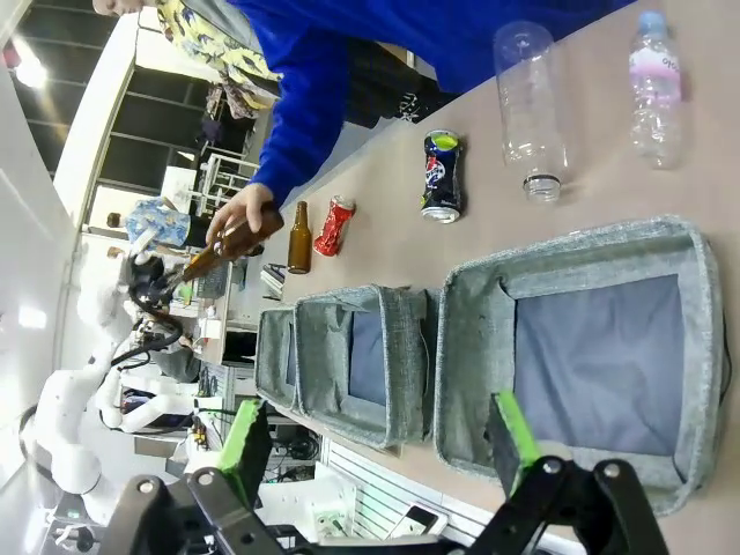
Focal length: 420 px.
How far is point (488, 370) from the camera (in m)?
0.47
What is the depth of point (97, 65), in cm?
466.1
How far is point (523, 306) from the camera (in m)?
0.45
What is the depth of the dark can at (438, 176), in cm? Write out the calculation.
Real size ≈ 4.4 cm
Edge pixels: (426, 176), (457, 176)
Size in the image = 457 − 426 = 31 px
Distance = focal length × real size / size in the image = 420 × 4.4 / 31 = 59.6 cm
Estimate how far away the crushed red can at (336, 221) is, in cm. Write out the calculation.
Real size ≈ 12.9 cm
Edge pixels: (323, 254), (345, 199)
Size in the image = √((345 − 323)² + (254 − 199)²) = 59 px
Distance = focal length × real size / size in the image = 420 × 12.9 / 59 = 91.8 cm
